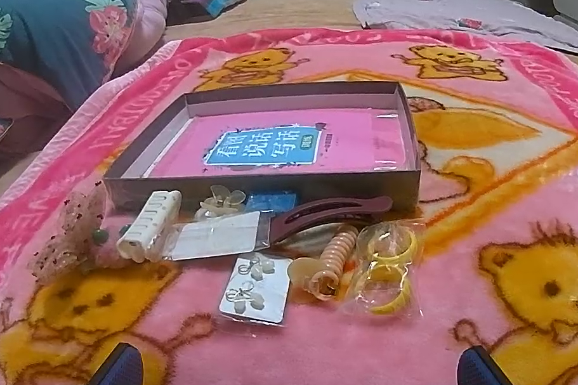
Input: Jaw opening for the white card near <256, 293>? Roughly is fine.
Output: 4 cm
